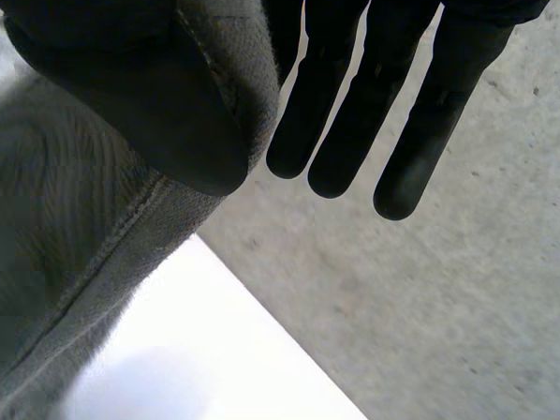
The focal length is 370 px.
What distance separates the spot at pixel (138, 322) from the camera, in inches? 18.3
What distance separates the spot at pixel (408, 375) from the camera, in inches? 26.2
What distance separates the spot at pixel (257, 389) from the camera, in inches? 21.0
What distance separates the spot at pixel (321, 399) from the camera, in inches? 24.9
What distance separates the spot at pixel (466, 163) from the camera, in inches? 24.0
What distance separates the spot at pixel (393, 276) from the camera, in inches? 25.9
